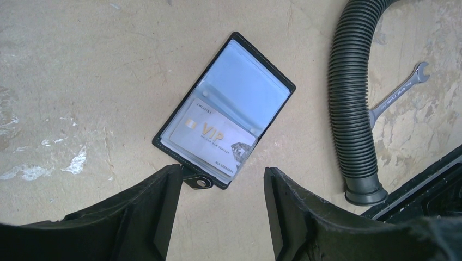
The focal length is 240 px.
| gripper tip distance to the greyish VIP credit card at pixel (206, 134) (millimetres) | 117 |
